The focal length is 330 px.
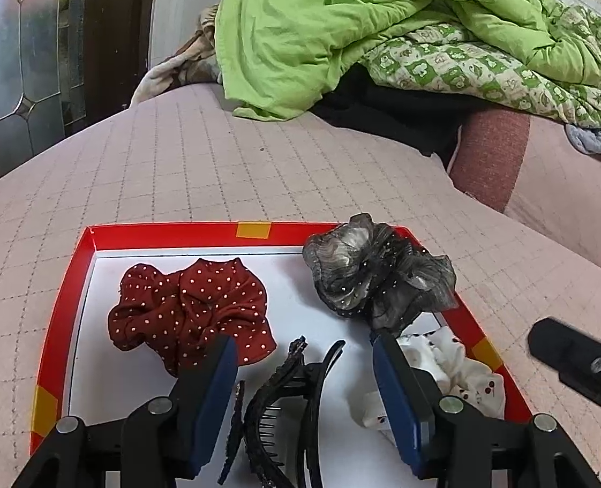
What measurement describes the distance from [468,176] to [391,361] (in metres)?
0.49

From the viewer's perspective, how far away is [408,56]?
1.474 feet

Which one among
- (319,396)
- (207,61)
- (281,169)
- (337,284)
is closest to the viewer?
(319,396)

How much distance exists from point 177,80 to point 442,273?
62.2 centimetres

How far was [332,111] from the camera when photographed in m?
0.49

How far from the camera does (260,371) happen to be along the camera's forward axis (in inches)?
6.79

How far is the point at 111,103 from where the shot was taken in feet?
2.44

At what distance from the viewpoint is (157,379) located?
15.4 cm

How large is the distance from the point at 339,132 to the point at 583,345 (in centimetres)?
44.4

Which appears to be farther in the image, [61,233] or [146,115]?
[146,115]

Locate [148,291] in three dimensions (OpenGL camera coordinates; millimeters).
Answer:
(-77, -23, -153)

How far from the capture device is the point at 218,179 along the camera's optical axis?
0.34 m

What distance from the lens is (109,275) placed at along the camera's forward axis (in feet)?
0.66

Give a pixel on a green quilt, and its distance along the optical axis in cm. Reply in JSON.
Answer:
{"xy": [363, 16], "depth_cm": 41.1}

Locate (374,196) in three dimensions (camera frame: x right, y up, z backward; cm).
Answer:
(8.5, 5.5, -37.0)

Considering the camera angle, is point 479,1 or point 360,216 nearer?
point 360,216

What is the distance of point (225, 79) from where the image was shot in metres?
0.45

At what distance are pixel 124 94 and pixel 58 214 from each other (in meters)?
0.72
